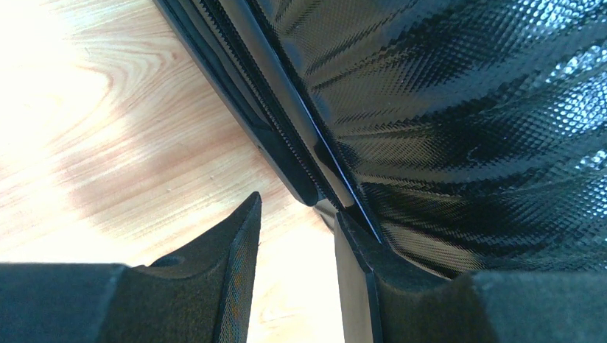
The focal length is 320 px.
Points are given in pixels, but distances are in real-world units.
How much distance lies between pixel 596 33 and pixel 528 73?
0.01 meters

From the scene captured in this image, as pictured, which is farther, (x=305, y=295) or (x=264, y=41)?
(x=305, y=295)

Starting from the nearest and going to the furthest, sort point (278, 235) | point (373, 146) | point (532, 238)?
point (532, 238)
point (373, 146)
point (278, 235)

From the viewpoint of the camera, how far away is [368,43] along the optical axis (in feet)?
0.29

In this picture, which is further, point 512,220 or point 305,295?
point 305,295

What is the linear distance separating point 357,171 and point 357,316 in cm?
5.4

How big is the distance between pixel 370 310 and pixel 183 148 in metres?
0.19

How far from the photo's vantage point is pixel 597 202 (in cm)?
7.7

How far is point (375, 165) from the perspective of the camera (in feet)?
0.36

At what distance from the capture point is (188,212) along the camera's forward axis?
0.23 meters

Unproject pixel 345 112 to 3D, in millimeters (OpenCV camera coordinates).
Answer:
(14, -20, 109)

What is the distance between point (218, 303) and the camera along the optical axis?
60 millimetres

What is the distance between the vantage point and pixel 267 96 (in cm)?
14.7

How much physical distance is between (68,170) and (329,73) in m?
0.19

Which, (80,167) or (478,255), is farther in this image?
(80,167)

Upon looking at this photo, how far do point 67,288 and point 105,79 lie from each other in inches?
8.58

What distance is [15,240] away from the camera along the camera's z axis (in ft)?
0.64

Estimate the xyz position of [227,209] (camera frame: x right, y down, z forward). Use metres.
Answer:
(-0.057, 0.029, 0.241)

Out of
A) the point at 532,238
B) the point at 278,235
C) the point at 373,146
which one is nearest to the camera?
the point at 532,238

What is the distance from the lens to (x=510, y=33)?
0.224ft

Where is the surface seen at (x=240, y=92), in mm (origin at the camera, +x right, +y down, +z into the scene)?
(-35, -43, 175)

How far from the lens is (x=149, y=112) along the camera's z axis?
0.22m

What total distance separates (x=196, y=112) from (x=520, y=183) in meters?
0.20
